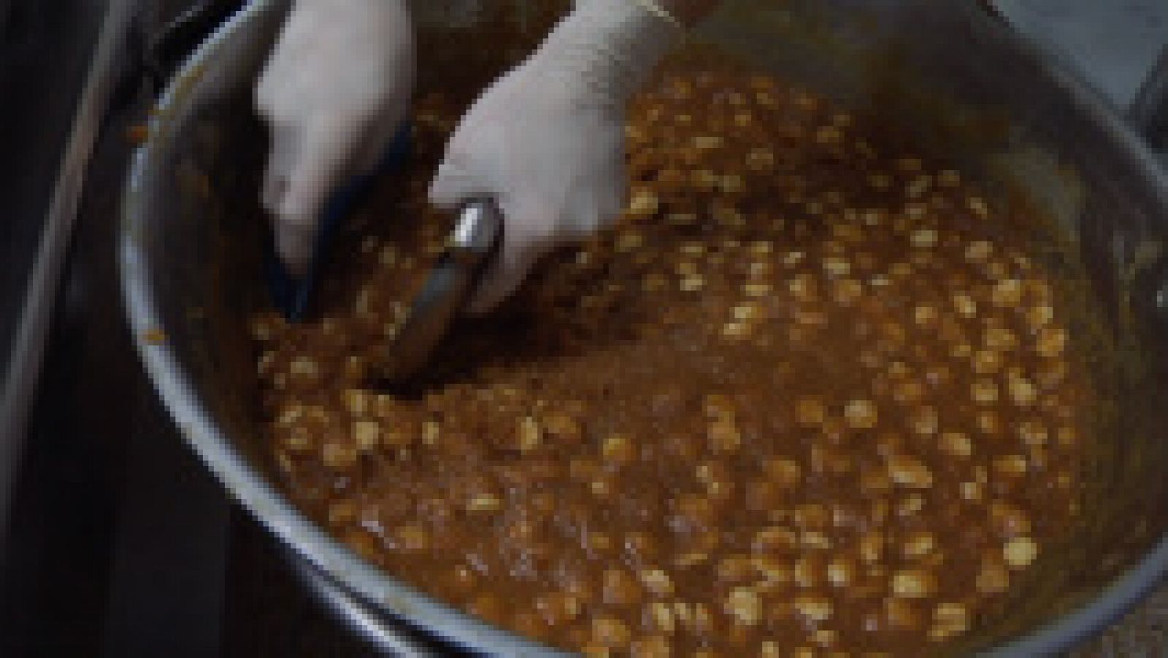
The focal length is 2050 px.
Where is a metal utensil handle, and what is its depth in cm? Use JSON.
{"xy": [445, 288], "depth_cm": 120.3}
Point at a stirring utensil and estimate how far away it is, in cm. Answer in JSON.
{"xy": [330, 225], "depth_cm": 131.3}
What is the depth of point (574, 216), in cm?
125.1
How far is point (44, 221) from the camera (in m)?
1.123
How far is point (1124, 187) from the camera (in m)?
1.388
